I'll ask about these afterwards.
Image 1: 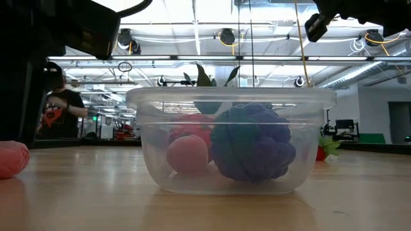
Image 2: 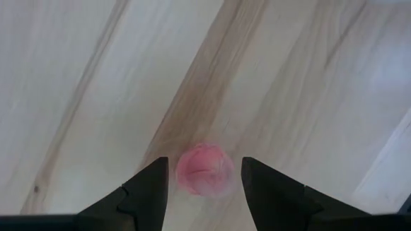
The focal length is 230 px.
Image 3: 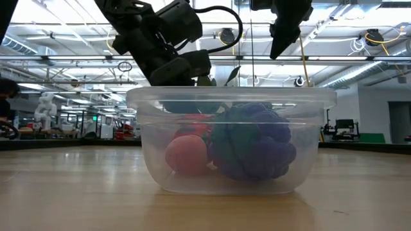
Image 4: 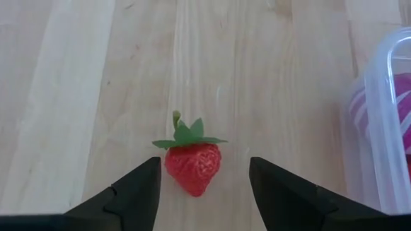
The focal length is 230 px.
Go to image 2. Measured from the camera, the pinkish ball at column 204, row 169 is 12.7 cm away.
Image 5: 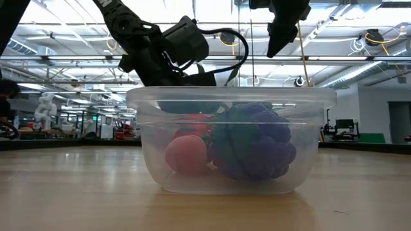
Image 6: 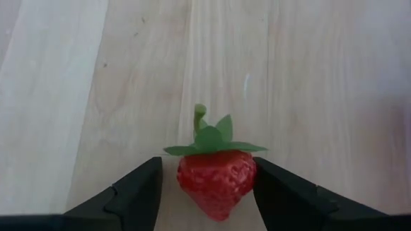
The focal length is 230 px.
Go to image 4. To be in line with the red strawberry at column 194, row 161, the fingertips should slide 0.6 cm left.
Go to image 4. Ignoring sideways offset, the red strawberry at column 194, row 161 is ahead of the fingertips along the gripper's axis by 1.1 cm.
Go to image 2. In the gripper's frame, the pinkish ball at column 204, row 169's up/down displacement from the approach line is 0.9 cm down.
